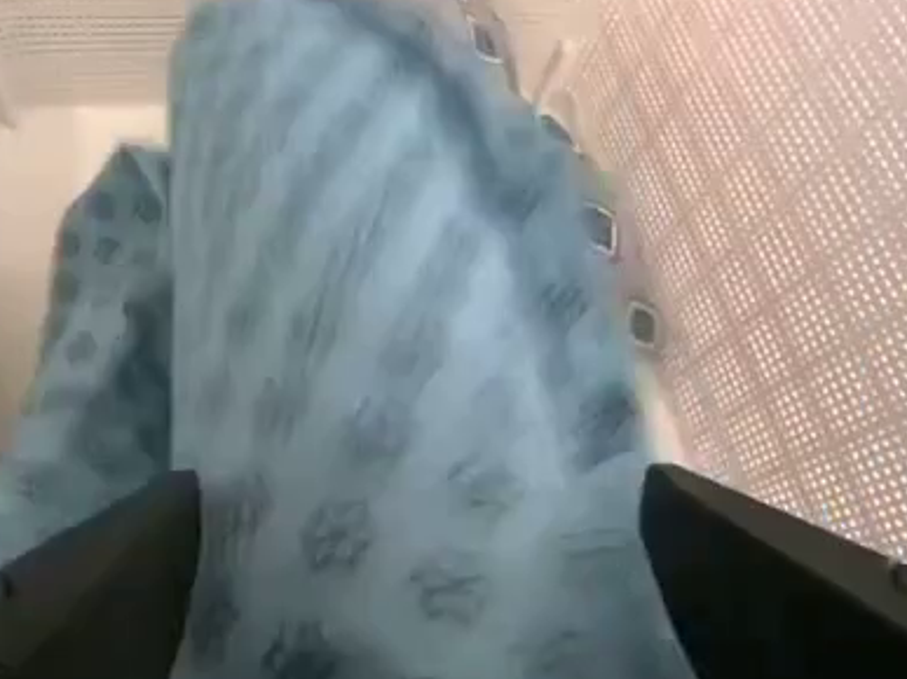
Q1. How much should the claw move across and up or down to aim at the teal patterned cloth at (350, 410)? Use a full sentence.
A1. Before approaching the teal patterned cloth at (350, 410), the arm must first move 13 millimeters left and 15 millimeters up.

